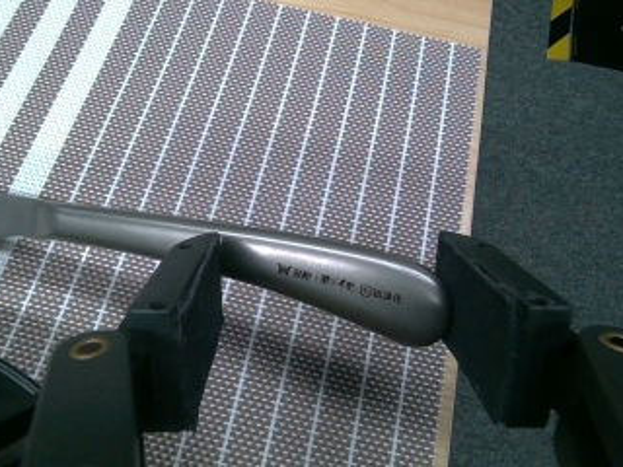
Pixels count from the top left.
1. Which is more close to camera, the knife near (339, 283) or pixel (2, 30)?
knife near (339, 283)
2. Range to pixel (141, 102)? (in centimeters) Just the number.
16.4
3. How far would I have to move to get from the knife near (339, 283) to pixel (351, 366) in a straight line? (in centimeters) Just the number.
6.0
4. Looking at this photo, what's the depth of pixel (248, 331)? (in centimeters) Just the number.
13.9
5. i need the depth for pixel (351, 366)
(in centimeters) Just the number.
13.9
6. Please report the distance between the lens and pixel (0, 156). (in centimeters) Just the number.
15.2
